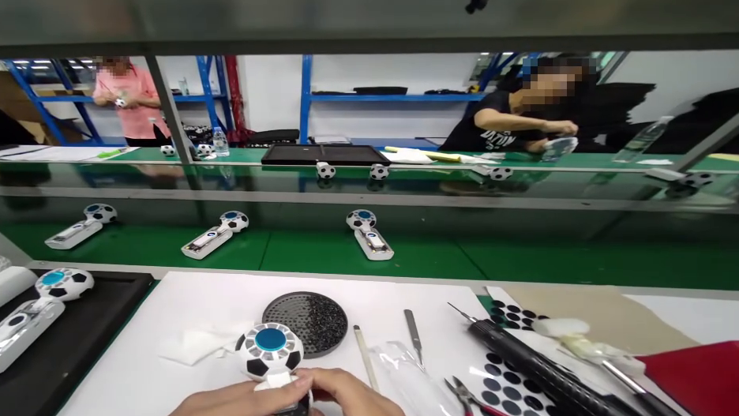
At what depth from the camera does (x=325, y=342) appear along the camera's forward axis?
11.00 inches

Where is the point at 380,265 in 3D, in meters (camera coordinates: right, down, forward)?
(0.022, 0.149, 0.493)

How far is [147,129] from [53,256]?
186.6 cm

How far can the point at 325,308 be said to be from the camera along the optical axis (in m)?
0.329

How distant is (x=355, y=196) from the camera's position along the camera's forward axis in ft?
2.532

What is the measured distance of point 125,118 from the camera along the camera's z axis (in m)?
1.450

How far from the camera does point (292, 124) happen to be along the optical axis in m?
2.802

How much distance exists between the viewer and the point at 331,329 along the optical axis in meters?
0.297

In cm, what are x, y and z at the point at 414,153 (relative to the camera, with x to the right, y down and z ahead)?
(17.4, -30.3, 127.5)

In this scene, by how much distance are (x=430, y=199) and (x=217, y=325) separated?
2.336ft

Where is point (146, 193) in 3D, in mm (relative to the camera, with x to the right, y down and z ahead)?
(-758, -89, 701)

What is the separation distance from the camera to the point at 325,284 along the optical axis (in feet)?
1.236

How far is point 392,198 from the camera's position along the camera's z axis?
82.4 cm

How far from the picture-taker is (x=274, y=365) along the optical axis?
0.169m
